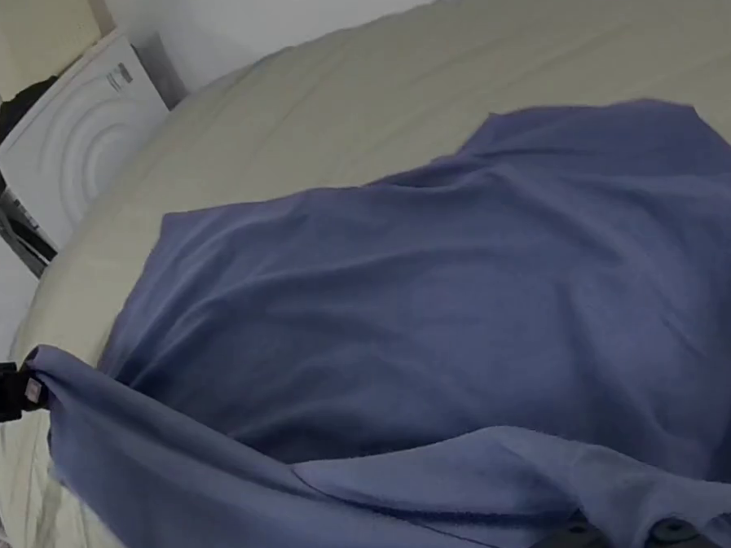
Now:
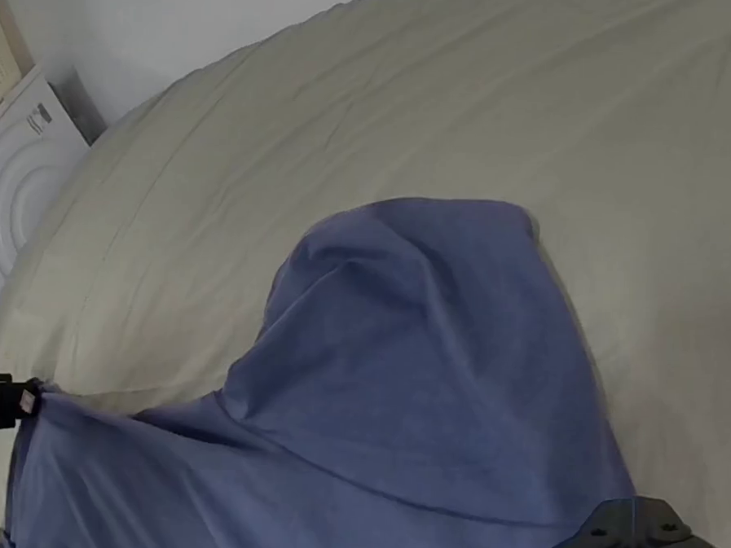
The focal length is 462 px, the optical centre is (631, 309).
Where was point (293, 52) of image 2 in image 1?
[401, 41]
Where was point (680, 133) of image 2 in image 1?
out of view
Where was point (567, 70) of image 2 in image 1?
[690, 90]
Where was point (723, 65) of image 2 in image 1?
out of view
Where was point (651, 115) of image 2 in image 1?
out of view
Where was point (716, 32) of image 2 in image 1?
out of view
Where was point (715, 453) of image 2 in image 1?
out of view
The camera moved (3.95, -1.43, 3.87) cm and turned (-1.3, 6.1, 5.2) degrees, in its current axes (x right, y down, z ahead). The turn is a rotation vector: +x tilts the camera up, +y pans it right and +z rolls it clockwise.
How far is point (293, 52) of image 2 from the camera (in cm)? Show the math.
Match in image 1: (401, 41)
Lens distortion: too large to triangulate
Depth by eye: about 45.7 cm
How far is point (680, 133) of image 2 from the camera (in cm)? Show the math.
Match in image 1: out of view, so can't triangulate
Depth by eye: about 24.7 cm
